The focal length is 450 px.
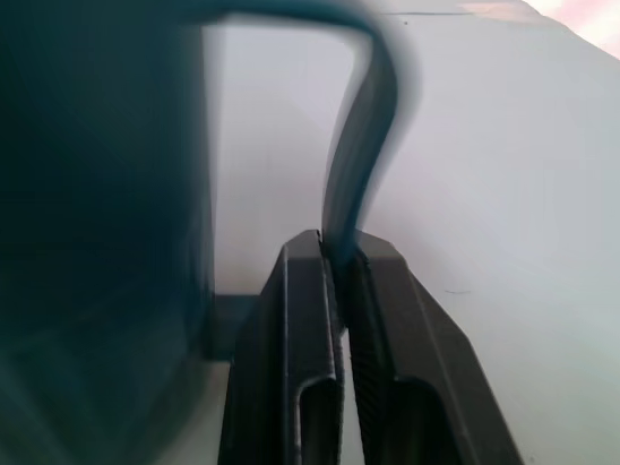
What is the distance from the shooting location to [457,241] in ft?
0.51

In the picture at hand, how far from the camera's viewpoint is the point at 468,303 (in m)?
0.14

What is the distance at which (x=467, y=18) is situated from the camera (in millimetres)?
347

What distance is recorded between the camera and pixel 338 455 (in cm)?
6.5

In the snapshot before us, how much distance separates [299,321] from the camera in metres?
0.07

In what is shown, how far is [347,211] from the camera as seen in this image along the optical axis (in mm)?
78

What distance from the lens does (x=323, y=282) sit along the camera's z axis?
0.234 ft

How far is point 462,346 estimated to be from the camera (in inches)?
2.57
